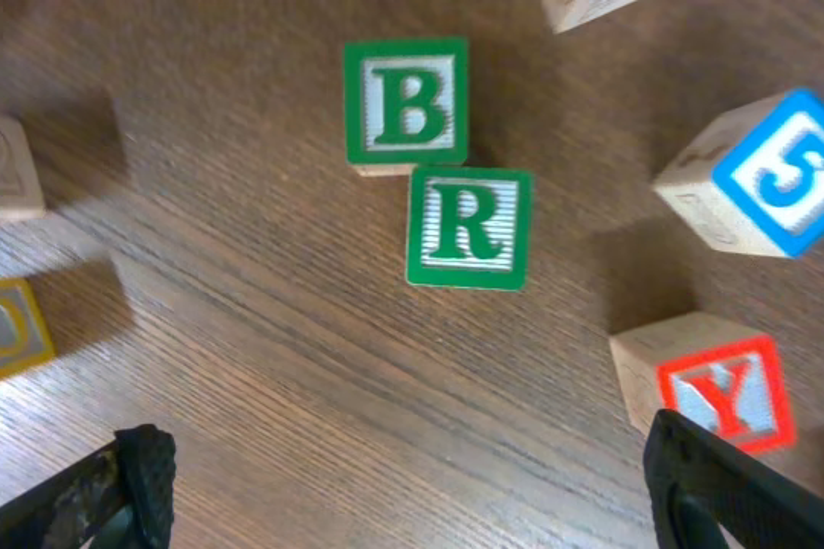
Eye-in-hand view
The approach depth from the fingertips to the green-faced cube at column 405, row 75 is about 6.0 centimetres.
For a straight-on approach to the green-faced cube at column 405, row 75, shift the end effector 0.3 centimetres right and 6.3 centimetres up.
